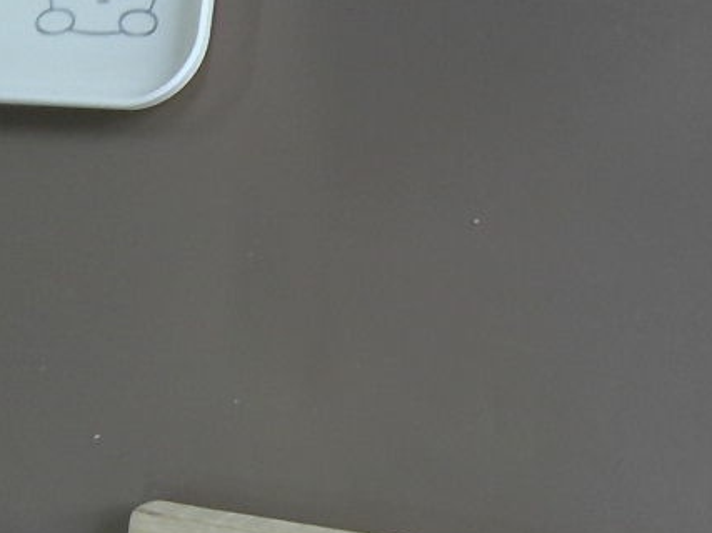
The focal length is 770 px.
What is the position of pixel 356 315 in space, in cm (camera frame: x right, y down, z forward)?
(0.0, 2.0, 30.7)

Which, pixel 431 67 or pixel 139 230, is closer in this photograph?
pixel 431 67

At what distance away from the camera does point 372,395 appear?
30.2cm

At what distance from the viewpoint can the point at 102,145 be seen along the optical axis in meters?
0.35

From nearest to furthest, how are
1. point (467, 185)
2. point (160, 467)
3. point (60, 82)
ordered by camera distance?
1. point (467, 185)
2. point (160, 467)
3. point (60, 82)

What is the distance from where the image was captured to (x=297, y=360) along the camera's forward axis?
0.31m

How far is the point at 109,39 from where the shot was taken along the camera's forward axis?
0.35 metres

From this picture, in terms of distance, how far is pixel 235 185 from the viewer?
1.077ft

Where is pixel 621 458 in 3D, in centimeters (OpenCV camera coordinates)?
(9.7, 7.0, 27.3)

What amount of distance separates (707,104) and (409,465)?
17.7 cm

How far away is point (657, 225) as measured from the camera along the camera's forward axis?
27.9 centimetres

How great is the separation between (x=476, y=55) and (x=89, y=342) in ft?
0.66

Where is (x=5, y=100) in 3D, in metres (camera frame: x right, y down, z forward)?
(-0.153, -0.073, 0.355)

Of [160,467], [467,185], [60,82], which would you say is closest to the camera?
[467,185]

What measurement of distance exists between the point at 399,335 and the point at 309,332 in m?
0.04

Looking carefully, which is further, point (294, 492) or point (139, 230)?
point (139, 230)

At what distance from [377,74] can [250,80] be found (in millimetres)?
55

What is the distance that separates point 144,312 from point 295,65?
0.398 ft

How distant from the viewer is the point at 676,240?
0.28 metres

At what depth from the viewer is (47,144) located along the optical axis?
0.36 m

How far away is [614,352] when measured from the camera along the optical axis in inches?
10.96

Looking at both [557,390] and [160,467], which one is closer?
[557,390]

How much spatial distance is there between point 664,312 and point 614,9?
0.391 feet
